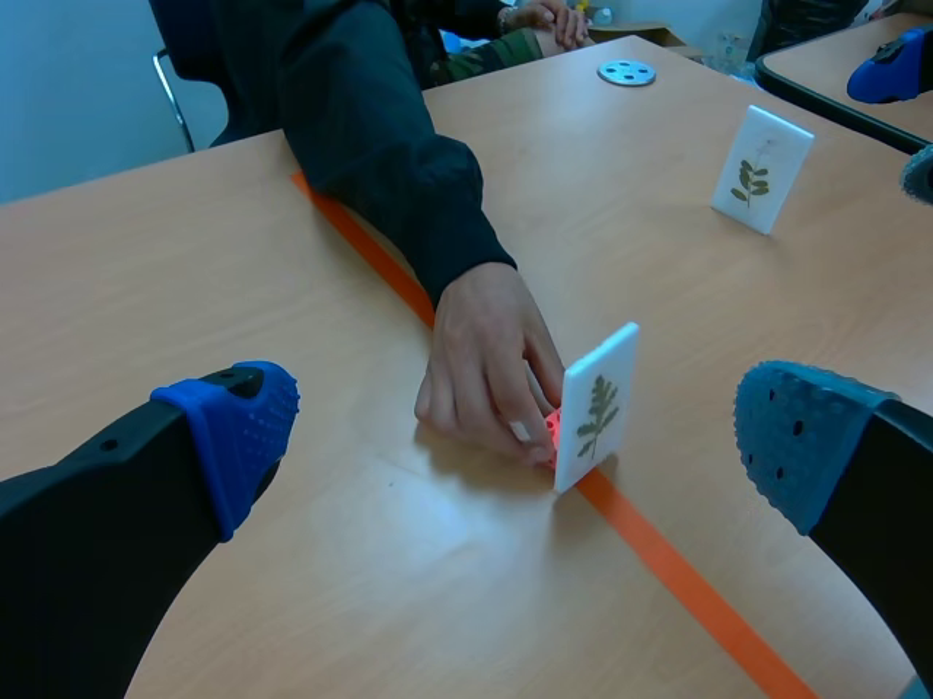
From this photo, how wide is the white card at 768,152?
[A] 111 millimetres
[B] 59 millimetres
[B]
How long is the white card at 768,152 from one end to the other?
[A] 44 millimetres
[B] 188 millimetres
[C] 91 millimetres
[C]
